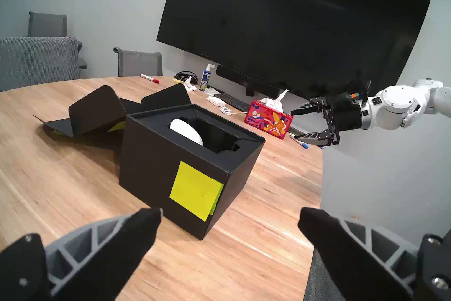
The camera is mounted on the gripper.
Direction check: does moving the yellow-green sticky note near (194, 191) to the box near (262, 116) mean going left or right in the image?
right
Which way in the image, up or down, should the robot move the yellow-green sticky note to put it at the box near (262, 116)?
up
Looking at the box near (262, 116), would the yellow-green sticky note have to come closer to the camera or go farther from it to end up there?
farther
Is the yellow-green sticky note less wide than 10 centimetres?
Yes.
